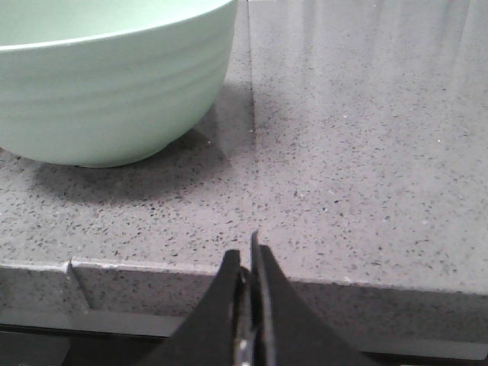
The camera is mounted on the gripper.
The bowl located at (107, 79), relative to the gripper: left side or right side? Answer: Left
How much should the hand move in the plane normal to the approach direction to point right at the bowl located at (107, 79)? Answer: 2.6 inches left / 2.0 inches up
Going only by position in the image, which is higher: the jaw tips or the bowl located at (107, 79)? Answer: The bowl located at (107, 79)
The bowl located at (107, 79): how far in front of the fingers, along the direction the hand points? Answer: 3.3 inches
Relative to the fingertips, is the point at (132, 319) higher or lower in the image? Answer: Lower
